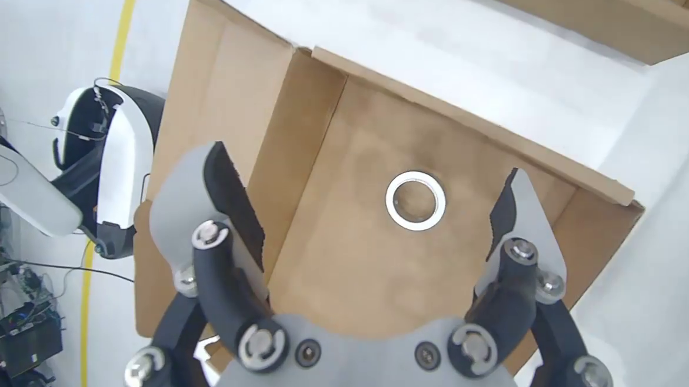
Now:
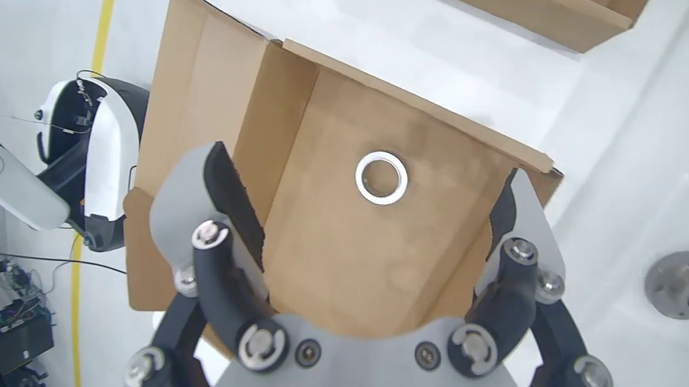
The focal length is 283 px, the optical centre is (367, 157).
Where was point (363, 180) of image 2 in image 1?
[394, 202]
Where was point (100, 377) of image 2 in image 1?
[107, 383]
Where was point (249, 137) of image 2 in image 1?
[270, 150]
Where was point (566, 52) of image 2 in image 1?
[632, 64]
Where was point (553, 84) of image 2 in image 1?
[616, 99]
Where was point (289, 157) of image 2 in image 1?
[311, 174]
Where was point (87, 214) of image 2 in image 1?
[99, 221]
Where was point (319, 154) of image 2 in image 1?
[345, 172]
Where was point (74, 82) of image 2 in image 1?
[91, 89]
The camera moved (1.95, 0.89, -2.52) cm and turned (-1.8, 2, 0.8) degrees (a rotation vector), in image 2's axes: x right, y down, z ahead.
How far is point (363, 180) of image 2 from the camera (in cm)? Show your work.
In image 1: (394, 202)
Lens distortion: small
Without the rotation = (394, 202) rotated by (1.8, -2, -0.8) degrees = (385, 193)
Parallax in x = 385 - 363 = 22 px
Pixels from centre = 385 - 367 = 18 px
Depth = (focal length × move right - pixels from centre × move ahead) / parallax = (283 × 1.95 - 18 × (-2.52)) / 22 = (551.85 - (-45.36)) / 22 = 597.21 / 22 = 27.1 cm
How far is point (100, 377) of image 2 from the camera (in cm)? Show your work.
In image 1: (107, 383)
Lens distortion: too large to triangulate
Depth by eye ≈ 199.9 cm
